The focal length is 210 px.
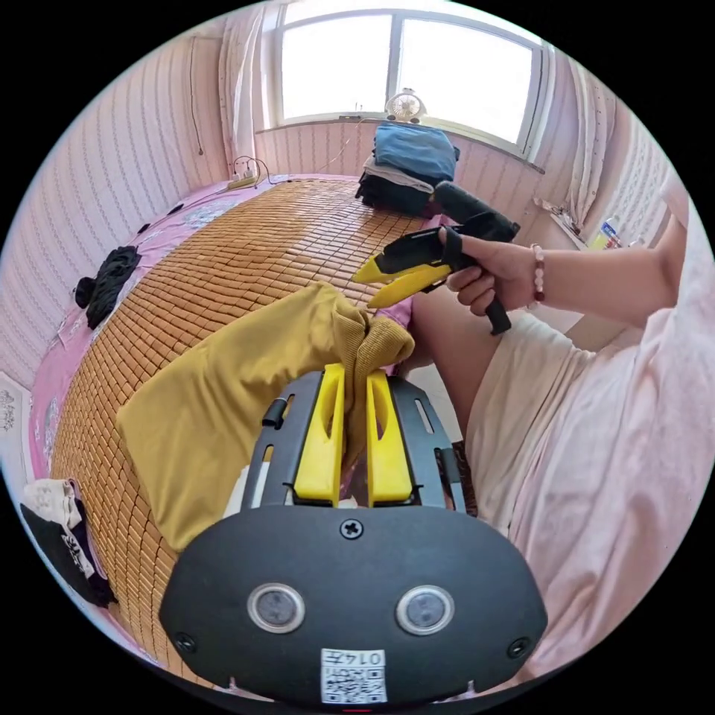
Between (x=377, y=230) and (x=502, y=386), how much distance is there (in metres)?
0.570

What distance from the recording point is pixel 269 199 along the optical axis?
0.750 meters

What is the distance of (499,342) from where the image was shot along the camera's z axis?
0.832ft

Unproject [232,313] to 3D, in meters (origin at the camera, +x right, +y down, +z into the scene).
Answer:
(-0.268, -0.108, 0.383)

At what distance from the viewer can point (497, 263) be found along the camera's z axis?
173 mm

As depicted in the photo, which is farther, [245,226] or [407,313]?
[245,226]

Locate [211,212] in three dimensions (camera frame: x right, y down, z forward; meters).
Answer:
(-0.779, -0.794, 0.750)

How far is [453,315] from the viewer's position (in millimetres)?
332

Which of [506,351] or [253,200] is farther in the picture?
[253,200]

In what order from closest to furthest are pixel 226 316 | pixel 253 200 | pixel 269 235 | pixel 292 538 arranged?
1. pixel 292 538
2. pixel 226 316
3. pixel 269 235
4. pixel 253 200

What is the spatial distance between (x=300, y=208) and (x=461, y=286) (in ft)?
2.568

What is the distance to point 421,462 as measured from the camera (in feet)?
0.224

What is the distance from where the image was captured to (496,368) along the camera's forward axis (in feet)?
0.803

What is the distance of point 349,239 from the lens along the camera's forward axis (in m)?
0.535

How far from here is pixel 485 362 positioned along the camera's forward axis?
26.4 cm

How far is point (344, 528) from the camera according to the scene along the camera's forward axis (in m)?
0.046

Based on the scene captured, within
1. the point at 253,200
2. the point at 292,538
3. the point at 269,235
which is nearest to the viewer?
the point at 292,538

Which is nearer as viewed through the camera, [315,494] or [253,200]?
[315,494]

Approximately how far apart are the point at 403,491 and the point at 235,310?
452 mm

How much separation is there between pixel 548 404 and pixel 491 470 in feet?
0.337

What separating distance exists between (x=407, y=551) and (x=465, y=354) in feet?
1.012

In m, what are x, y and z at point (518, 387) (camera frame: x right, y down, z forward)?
(0.189, 0.027, 0.210)

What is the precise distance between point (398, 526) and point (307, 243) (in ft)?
2.058
